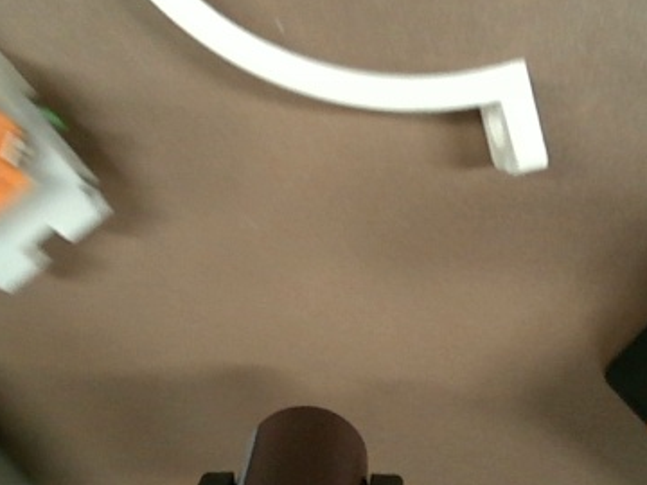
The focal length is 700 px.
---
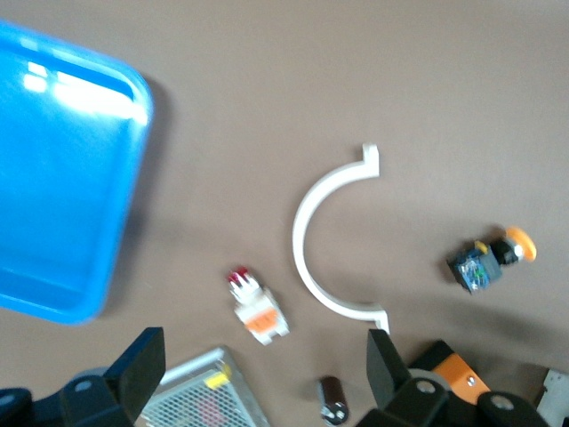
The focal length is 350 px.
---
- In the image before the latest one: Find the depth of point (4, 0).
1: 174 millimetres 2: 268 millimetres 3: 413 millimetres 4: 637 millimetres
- 1: 174 millimetres
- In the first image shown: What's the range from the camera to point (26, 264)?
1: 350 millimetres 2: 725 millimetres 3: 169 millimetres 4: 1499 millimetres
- 3: 169 millimetres
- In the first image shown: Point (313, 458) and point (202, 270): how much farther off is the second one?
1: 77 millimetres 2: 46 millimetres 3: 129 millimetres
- 2: 46 millimetres
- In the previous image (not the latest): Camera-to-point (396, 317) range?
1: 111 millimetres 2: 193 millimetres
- 2: 193 millimetres
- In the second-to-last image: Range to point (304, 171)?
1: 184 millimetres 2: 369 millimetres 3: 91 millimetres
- 1: 184 millimetres
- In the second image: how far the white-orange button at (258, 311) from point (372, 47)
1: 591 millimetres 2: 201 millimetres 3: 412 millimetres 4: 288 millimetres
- 4: 288 millimetres
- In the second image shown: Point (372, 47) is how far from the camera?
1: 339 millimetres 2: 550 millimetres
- 1: 339 millimetres
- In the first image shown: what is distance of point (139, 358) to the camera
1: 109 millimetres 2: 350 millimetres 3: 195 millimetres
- 3: 195 millimetres
